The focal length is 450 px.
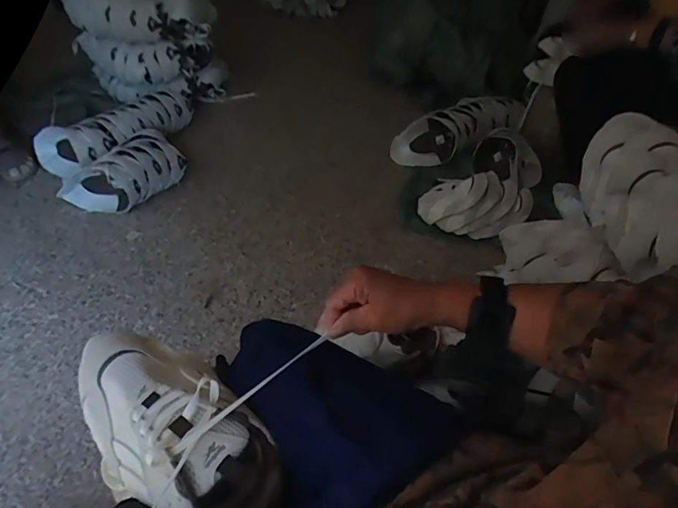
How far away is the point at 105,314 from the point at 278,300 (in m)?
0.390

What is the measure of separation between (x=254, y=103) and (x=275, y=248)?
3.016 ft

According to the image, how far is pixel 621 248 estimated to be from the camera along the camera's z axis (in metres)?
0.675

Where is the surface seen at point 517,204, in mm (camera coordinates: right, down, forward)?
(472, -132, 1197)

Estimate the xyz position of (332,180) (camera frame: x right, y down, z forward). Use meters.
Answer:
(-0.019, -0.216, 1.328)

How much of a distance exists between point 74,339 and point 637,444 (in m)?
1.046

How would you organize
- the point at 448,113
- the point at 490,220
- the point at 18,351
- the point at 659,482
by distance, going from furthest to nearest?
the point at 448,113, the point at 490,220, the point at 18,351, the point at 659,482

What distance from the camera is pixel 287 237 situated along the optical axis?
1221 millimetres

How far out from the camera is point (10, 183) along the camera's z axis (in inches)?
53.52

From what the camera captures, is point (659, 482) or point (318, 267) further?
point (318, 267)

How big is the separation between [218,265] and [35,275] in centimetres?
43.2

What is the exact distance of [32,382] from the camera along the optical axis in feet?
3.006

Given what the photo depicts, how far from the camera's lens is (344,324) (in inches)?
16.96

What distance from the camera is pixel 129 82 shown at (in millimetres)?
1597

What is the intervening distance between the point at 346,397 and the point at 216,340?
631mm

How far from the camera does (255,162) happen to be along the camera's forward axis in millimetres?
1381

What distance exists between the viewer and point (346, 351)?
43.9 centimetres

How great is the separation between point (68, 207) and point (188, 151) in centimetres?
39.3

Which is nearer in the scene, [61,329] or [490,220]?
[61,329]

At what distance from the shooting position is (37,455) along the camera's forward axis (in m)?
0.820

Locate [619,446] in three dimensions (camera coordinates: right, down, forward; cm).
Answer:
(14.6, 10.1, 23.5)

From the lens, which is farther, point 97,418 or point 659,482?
point 97,418

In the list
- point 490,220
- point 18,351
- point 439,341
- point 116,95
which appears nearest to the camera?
point 439,341
